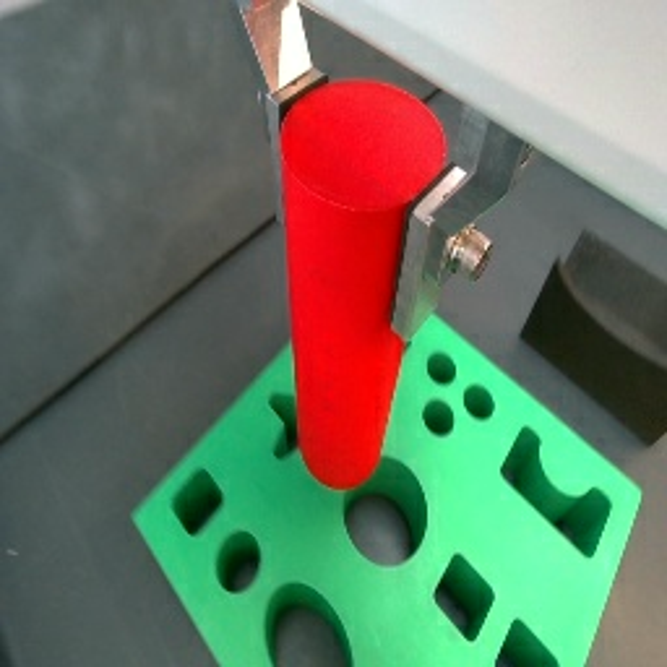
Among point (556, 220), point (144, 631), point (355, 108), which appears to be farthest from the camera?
point (556, 220)

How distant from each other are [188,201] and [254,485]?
0.761ft

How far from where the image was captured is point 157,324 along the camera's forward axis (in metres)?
0.379

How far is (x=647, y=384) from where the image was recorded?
0.995ft

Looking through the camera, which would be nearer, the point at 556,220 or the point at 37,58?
the point at 37,58

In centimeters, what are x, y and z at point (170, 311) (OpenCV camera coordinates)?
(-14.7, -1.8, 38.7)

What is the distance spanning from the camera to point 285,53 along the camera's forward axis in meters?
0.128

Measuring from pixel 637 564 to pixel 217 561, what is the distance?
286 mm

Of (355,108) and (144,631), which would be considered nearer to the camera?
(355,108)

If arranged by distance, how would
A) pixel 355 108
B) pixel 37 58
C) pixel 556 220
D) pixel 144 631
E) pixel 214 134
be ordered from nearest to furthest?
pixel 355 108, pixel 144 631, pixel 37 58, pixel 214 134, pixel 556 220

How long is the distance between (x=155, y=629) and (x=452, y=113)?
53.8 centimetres

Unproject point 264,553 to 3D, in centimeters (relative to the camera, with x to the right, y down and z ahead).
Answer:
(-3.6, 9.6, 23.9)

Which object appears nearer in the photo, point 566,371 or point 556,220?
point 566,371

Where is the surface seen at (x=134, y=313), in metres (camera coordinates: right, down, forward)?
(-0.174, -0.015, 0.370)

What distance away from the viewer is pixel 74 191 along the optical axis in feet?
1.119

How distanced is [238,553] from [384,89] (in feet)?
0.730

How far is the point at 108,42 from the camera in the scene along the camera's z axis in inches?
13.82

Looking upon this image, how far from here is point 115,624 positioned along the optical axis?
0.867 ft

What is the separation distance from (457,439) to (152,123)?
13.06 inches

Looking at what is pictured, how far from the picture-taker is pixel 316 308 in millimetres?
136

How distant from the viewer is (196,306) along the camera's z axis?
0.390 meters

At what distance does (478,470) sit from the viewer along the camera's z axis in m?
0.263

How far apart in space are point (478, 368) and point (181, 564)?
0.221m
